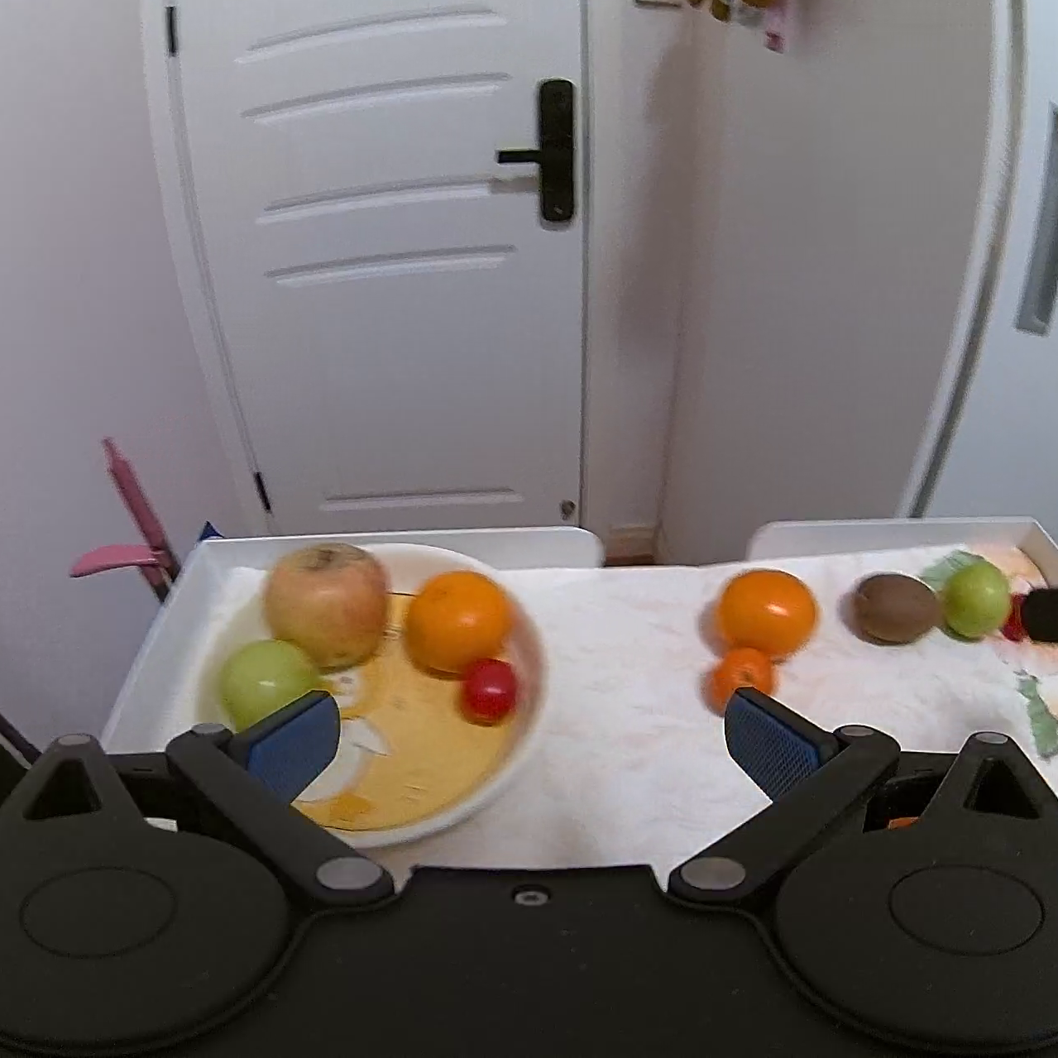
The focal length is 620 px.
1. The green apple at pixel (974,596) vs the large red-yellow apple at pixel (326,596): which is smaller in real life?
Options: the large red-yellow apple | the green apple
the green apple
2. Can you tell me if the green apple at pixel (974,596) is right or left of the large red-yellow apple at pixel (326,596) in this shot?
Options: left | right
right
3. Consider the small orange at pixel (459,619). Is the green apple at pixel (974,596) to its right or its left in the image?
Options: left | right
right
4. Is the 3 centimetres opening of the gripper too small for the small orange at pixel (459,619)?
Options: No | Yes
Yes
